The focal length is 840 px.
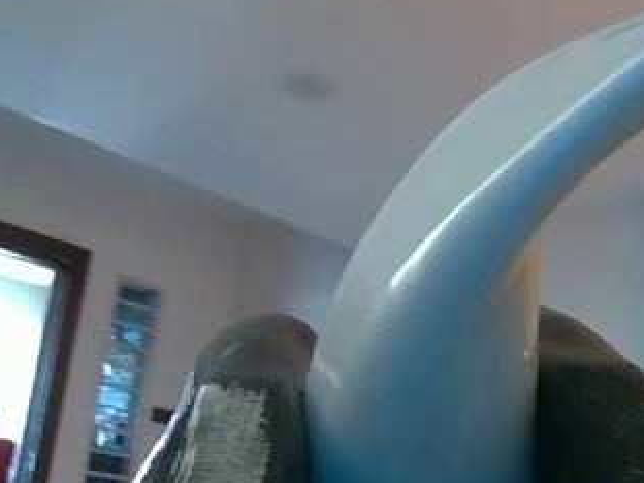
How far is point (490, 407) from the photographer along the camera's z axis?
6.7 centimetres

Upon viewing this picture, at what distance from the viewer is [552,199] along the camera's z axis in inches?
2.71

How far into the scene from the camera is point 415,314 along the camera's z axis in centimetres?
6.6

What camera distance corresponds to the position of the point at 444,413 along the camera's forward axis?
0.066 m

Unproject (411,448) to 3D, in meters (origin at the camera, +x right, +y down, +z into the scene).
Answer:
(0.007, 0.016, 0.066)

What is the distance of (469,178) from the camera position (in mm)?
70

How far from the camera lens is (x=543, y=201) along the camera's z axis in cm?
6.8

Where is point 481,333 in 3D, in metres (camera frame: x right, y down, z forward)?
(0.012, 0.007, 0.066)

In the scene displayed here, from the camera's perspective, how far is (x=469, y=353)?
66mm

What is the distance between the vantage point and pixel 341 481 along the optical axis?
6.8 cm

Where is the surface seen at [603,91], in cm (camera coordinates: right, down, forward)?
(2.1, -1.1, 6.6)

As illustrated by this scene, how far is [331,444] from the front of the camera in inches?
2.70
